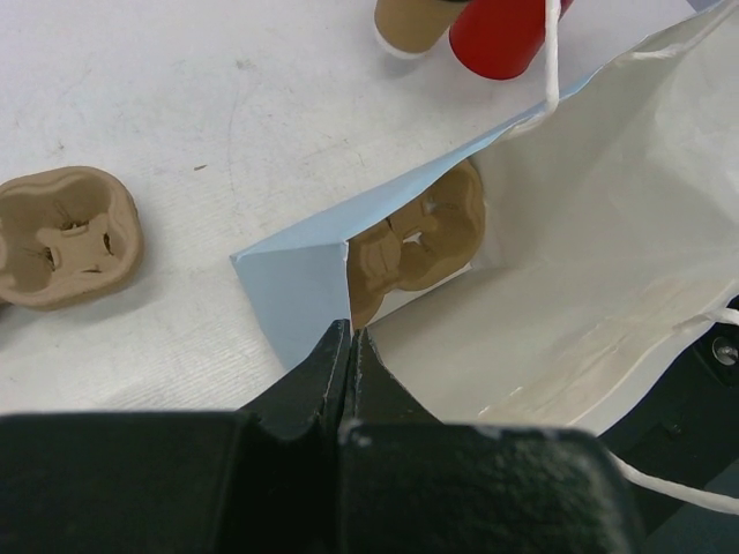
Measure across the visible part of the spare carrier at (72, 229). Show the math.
True size ≈ 10.9 cm
Edge pixels: (72, 166), (72, 304)
Apparent size = 304 − 166 = 138 px
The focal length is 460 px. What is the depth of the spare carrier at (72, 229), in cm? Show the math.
Depth = focal length × true size / apparent size = 460 × 10.9 / 138 = 36.3 cm
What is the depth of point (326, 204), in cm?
44.4
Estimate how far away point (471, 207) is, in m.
0.370
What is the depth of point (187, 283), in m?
0.400
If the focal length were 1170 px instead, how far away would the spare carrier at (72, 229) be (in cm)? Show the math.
Depth = focal length × true size / apparent size = 1170 × 10.9 / 138 = 92.4 cm
